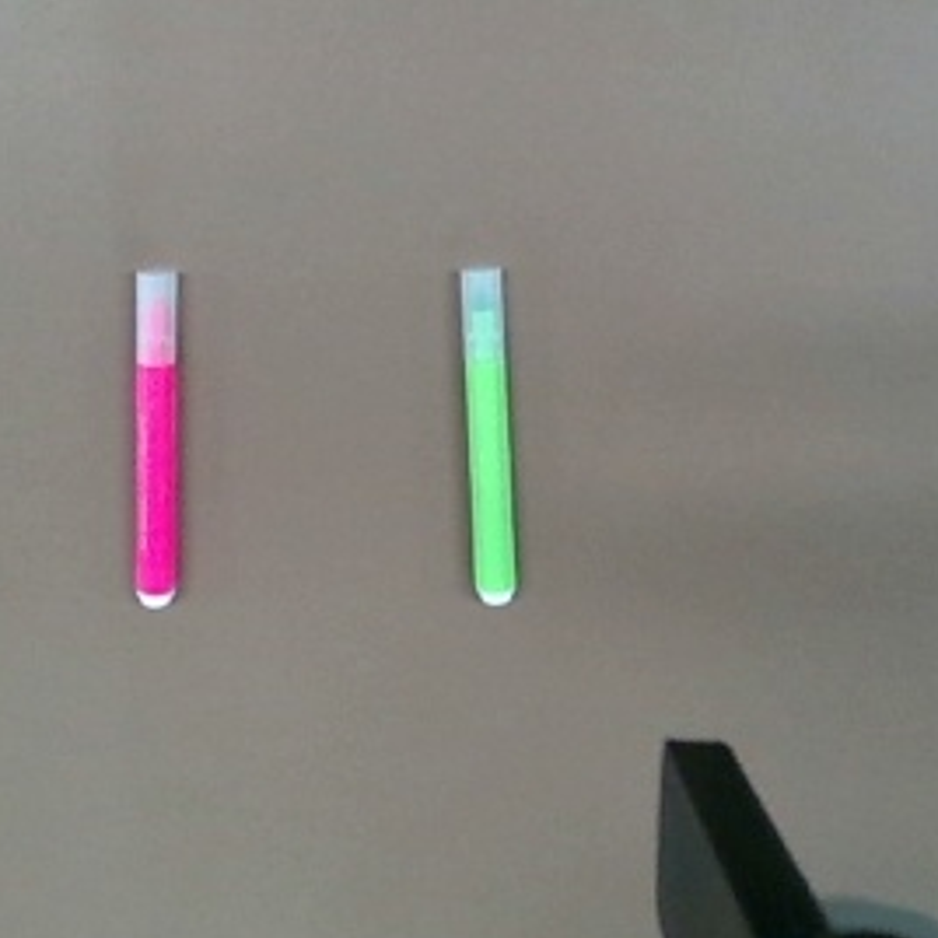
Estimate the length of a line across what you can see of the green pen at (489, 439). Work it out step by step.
Actual span ≈ 13.2 cm
Edge pixels: (481, 267), (497, 603)
Span in pixels = sqrt((497 - 481)^2 + (603 - 267)^2) = 336 px
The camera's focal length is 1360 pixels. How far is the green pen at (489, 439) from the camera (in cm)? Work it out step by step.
Depth = focal length * actual span / span in pixels = 1360 * 13.2 / 336 = 53.4 cm
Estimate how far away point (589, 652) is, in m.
0.542
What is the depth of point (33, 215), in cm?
51.9
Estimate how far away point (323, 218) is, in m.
0.519
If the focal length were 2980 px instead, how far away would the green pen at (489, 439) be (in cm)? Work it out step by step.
Depth = focal length * actual span / span in pixels = 2980 * 13.2 / 336 = 117.1 cm
